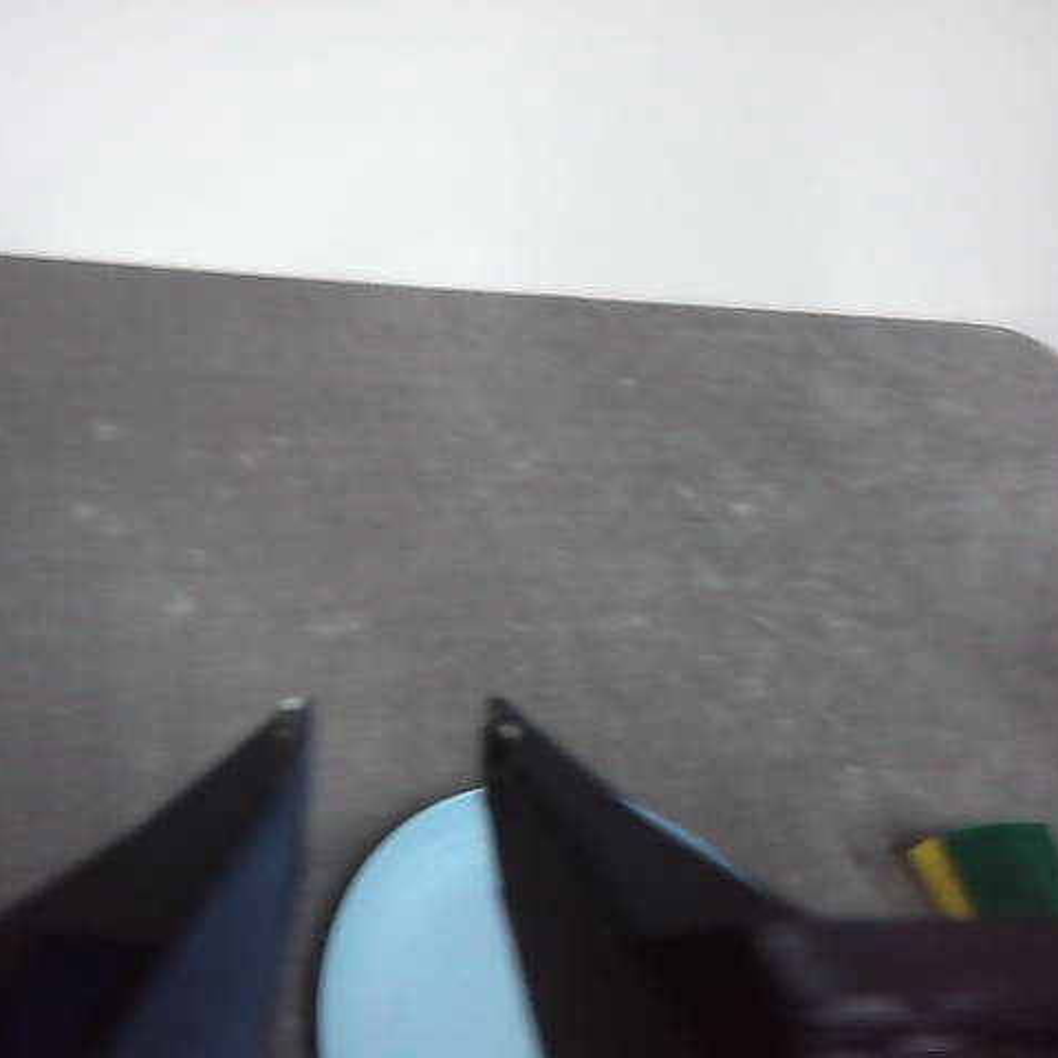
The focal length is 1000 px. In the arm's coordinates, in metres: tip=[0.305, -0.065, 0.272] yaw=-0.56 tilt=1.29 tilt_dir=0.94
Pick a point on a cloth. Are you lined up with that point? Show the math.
Cloth: at (997, 871)
Where the gripper would land if lowered straight down: below the image
Offset right in the image ~ 0.327 m
Offset up in the image ~ 0.177 m
Image right, in the arm's axes = (cos(yaw), sin(yaw)) = (cos(-0.56), sin(-0.56)) = (0.847, -0.531)
Image up, in the arm's axes = (-sin(yaw), cos(yaw)) = (0.531, 0.847)
Move = offset right * image right + offset up * image up = 0.327 * (0.847, -0.531) + 0.177 * (0.531, 0.847) = (0.371, -0.024) m
Target = tip + move = (0.305, -0.065) + (0.371, -0.024) = (0.676, -0.089) m
Length of the move = sqrt(0.371**2 + (-0.024)**2) = 0.372 m
Lined up (within 0.02 m)? 0.372 >= 0.02, so no
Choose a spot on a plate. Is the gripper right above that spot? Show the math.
Plate: at (415, 937)
Where the gripper would land if lowered straight down: below the image
Offset right in the image ~ 0.064 m
Offset up in the image ~ 0.125 m
Image right, in the arm's axes = (cos(yaw), sin(yaw)) = (cos(-0.56), sin(-0.56)) = (0.847, -0.531)
Image up, in the arm's axes = (-sin(yaw), cos(yaw)) = (0.531, 0.847)
Move = offset right * image right + offset up * image up = 0.064 * (0.847, -0.531) + 0.125 * (0.531, 0.847) = (0.121, 0.072) m
Target = tip + move = (0.305, -0.065) + (0.121, 0.072) = (0.426, 0.007) m
Length of the move = sqrt(0.121**2 + 0.072**2) = 0.141 m
Lined up (within 0.02 m)? 0.141 >= 0.02, so no
